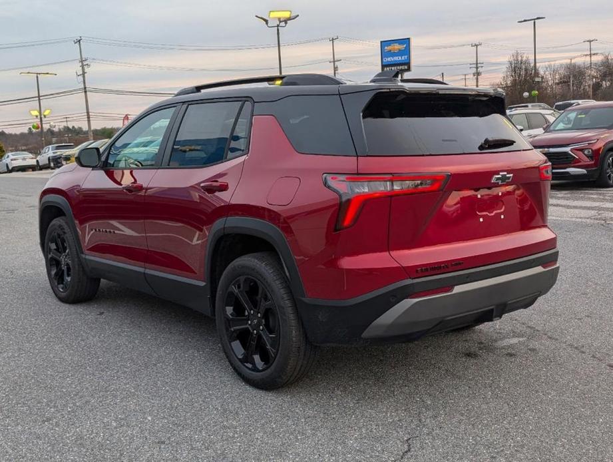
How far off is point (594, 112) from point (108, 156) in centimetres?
1230

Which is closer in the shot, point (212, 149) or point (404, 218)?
point (404, 218)

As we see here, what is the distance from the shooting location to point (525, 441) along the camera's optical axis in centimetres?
302

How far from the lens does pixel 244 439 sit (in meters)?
3.12

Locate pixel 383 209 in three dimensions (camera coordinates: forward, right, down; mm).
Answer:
(3094, 376, -105)

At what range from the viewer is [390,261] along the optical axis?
3.11 meters

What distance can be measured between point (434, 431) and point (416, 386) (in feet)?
1.81

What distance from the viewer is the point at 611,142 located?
512 inches

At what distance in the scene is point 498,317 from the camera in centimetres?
350

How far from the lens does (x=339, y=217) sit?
311 centimetres

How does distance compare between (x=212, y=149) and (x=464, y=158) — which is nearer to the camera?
(x=464, y=158)

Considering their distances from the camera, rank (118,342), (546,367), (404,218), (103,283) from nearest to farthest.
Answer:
1. (404,218)
2. (546,367)
3. (118,342)
4. (103,283)

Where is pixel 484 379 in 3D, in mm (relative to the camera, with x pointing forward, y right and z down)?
(3752, 1049, 878)

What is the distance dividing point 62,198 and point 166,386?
2.44 m

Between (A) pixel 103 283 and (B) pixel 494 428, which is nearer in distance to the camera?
(B) pixel 494 428

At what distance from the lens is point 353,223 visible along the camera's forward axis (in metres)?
3.10

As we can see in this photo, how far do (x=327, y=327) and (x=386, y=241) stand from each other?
1.81 ft

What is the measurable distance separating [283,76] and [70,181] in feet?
7.92

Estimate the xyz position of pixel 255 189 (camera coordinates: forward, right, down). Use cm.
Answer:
(354, -28, -23)

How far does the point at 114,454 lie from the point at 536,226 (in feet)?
8.59

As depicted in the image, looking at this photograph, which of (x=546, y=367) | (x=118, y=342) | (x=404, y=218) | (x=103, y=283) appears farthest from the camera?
(x=103, y=283)

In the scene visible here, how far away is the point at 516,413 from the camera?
3.31 m

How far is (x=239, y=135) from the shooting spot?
3.85 metres
